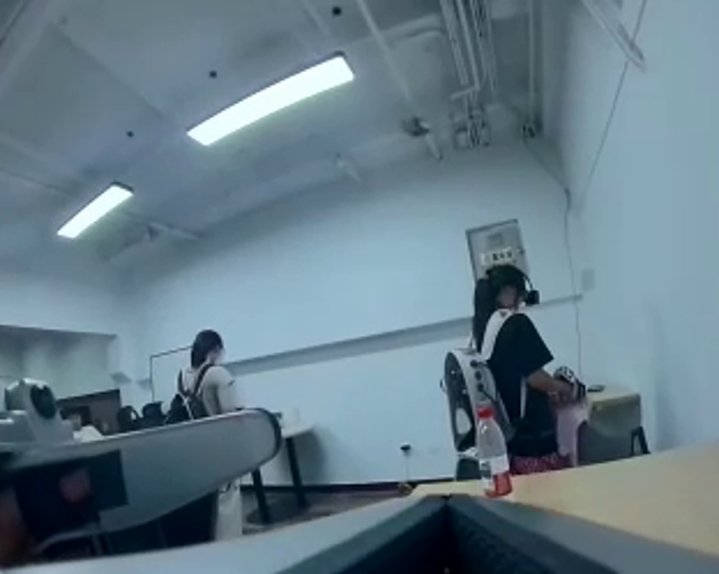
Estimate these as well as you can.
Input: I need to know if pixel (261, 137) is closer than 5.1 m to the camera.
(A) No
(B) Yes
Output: B
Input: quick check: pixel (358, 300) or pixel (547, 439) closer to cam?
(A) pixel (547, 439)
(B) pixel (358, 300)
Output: A
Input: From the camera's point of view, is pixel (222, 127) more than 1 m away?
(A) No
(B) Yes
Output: B
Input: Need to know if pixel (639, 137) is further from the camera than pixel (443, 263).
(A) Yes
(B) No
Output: B
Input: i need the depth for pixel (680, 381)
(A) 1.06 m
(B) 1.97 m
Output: A
